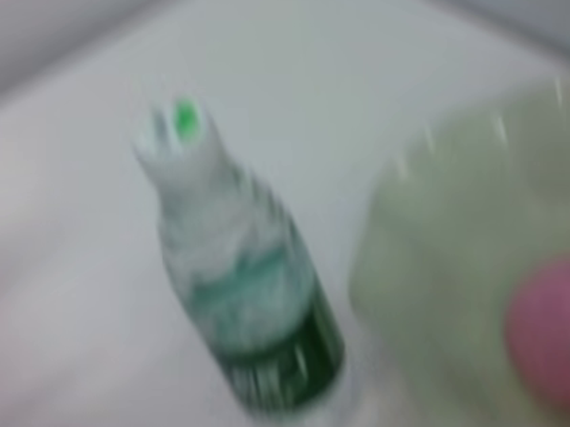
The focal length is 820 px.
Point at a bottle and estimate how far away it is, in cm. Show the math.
Pixel: (240, 268)
Opposite edges: (182, 301), (303, 247)
Size in pixels = sqrt((303 - 182)^2 + (301 - 247)^2) = 133 px
Real size: about 5.5 cm
Distance from the camera = focal length * real size / size in pixels = 820 * 5.5 / 133 = 33.9 cm
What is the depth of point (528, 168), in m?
0.450
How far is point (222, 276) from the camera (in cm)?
33.1
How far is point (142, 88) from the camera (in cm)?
67.5
